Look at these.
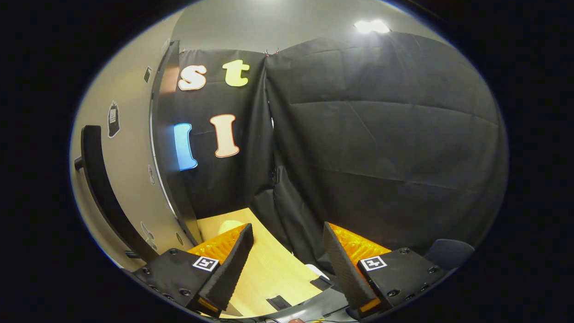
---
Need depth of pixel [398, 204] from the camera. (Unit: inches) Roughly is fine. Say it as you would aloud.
eighteen inches
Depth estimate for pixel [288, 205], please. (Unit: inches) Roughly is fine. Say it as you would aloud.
thirty-four inches
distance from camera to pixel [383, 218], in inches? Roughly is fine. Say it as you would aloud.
twenty inches
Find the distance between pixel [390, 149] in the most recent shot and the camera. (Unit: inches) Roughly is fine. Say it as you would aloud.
eighteen inches
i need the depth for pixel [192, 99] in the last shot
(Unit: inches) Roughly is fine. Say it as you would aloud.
twenty-six inches
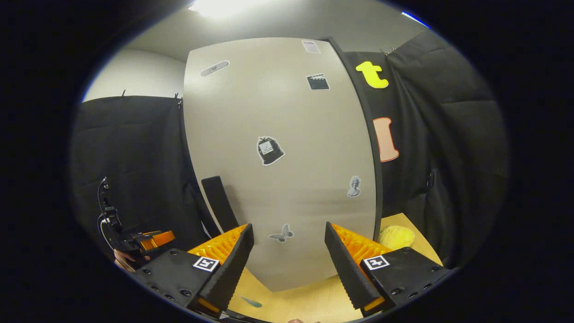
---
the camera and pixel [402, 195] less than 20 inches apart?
no
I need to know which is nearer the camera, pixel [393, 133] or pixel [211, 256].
pixel [211, 256]
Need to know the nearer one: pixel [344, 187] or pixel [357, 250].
pixel [357, 250]
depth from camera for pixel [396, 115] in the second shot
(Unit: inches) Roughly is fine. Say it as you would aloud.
twenty-seven inches
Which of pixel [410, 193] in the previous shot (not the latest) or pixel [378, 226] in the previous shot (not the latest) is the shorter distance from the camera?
pixel [410, 193] in the previous shot (not the latest)
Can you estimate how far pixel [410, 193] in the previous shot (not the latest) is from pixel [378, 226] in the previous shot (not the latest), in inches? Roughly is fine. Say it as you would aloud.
nine inches
